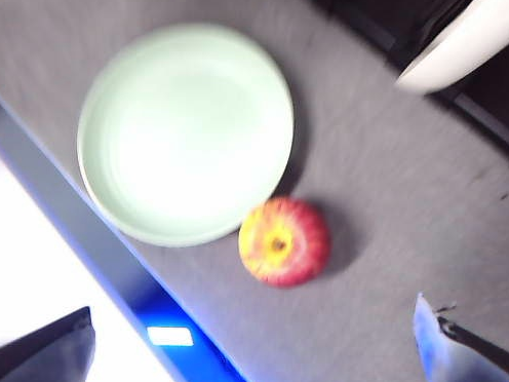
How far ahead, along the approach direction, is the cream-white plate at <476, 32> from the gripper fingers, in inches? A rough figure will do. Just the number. 6
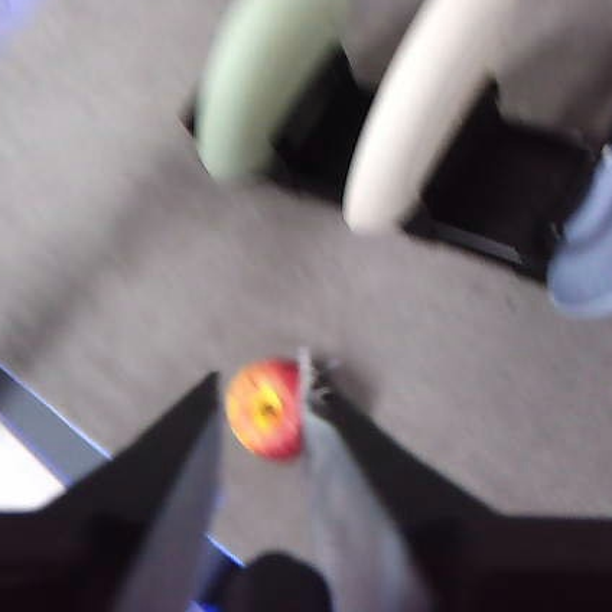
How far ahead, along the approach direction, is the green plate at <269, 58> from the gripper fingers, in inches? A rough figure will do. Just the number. 15
